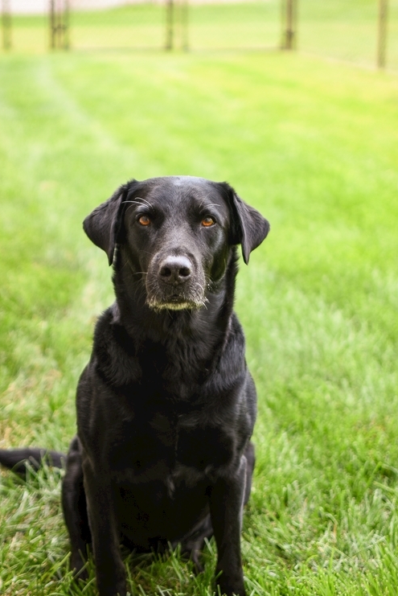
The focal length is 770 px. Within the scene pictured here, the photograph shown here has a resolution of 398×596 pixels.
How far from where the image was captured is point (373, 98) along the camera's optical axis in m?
8.81

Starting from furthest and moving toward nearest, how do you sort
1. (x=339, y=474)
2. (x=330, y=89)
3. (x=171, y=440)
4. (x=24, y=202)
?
(x=330, y=89) → (x=24, y=202) → (x=339, y=474) → (x=171, y=440)

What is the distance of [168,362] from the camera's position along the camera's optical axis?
2.03 meters

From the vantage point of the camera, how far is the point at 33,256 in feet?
15.7

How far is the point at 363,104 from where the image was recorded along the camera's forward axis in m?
8.59

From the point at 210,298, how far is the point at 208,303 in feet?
0.06

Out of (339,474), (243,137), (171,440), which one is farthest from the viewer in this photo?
(243,137)

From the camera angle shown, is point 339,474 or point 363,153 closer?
point 339,474

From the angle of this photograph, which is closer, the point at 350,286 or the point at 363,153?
the point at 350,286

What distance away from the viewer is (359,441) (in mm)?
2763

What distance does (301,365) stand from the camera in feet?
11.3

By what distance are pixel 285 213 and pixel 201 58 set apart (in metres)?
8.54

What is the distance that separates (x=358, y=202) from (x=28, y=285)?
2470 mm

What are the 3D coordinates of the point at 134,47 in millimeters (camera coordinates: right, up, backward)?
(-1280, 4996, -15123)

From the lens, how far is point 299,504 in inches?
99.6

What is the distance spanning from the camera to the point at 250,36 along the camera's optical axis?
16.8m

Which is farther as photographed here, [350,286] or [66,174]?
[66,174]

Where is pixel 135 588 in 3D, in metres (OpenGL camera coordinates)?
(-0.18, -0.83, -2.22)

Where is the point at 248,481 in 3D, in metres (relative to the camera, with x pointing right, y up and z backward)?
(0.15, -0.57, -2.39)

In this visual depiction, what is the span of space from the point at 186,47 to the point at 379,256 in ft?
36.8

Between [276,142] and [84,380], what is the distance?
526 cm

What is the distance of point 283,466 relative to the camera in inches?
105

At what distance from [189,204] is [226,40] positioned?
49.5 ft
